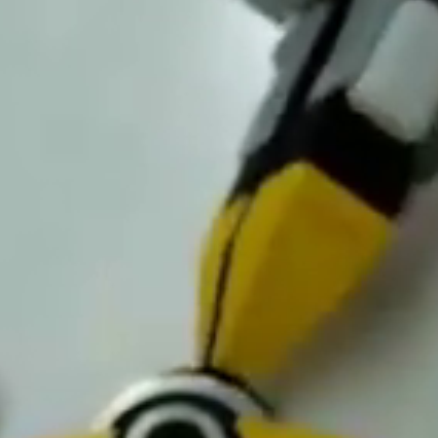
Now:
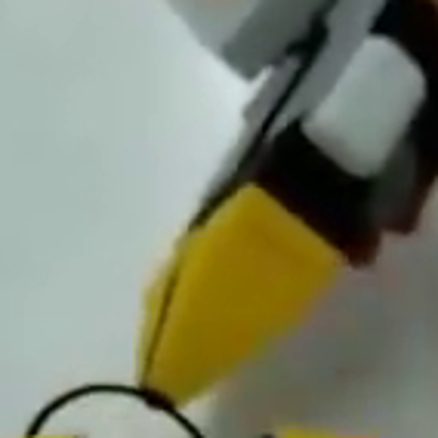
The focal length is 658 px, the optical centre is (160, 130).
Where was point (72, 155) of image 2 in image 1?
[114, 104]
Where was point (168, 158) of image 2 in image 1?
[212, 106]
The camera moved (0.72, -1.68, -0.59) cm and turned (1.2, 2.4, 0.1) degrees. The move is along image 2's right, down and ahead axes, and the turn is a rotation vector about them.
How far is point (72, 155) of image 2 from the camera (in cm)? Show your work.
Same point in image 1: (114, 104)
Lens distortion: small
With the camera's turn undone = (114, 104) rotated by (-1.2, -2.4, -0.1) degrees = (86, 118)
Shift in y = 118 − 155 = -37 px
Pixels from centre = 118 − 130 = -12 px
Depth = (focal length × move down − pixels from centre × move ahead) / shift = (658 × (-1.68) − (-12) × (-0.59)) / (-37) = (-1105.44 − 7.08) / (-37) = -1112.52 / (-37) = 30.1 cm
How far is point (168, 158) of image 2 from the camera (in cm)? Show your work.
Same point in image 1: (212, 106)
Lens distortion: small
With the camera's turn undone = (212, 106) rotated by (-1.2, -2.4, -0.1) degrees = (184, 120)
Shift in y = 120 − 158 = -38 px
Pixels from centre = 120 − 130 = -10 px
Depth = (focal length × move down − pixels from centre × move ahead) / shift = (658 × (-1.68) − (-10) × (-0.59)) / (-38) = (-1105.44 − 5.9) / (-38) = -1111.34 / (-38) = 29.2 cm
